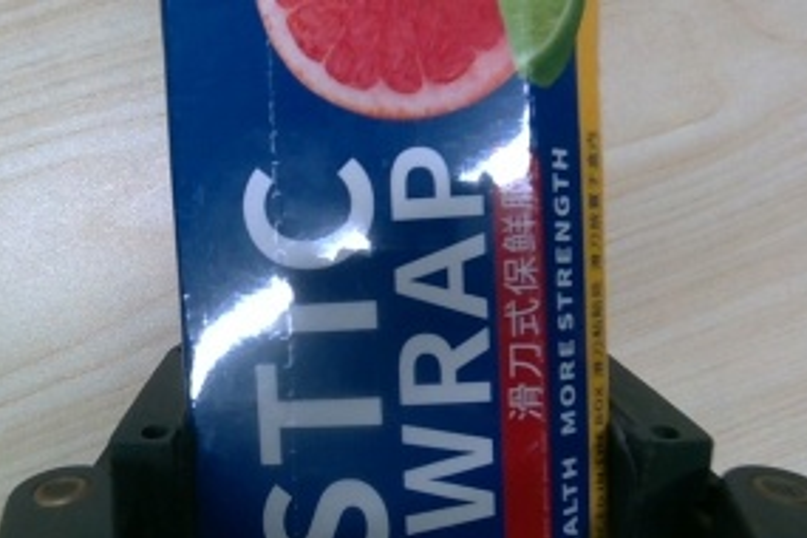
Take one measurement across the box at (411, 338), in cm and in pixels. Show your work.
True span: about 4.2 cm
Edge pixels: (184, 342), (600, 335)
Apparent span = sqrt((600 - 184)^2 + (342 - 335)^2) = 416 px
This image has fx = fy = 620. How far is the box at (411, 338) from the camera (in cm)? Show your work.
Distance = focal length * true span / apparent span = 620 * 4.2 / 416 = 6.3 cm
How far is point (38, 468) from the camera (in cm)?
12.7
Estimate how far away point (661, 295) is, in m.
0.138
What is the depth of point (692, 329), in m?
0.140
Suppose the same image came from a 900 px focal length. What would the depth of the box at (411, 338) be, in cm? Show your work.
Distance = focal length * true span / apparent span = 900 * 4.2 / 416 = 9.1 cm
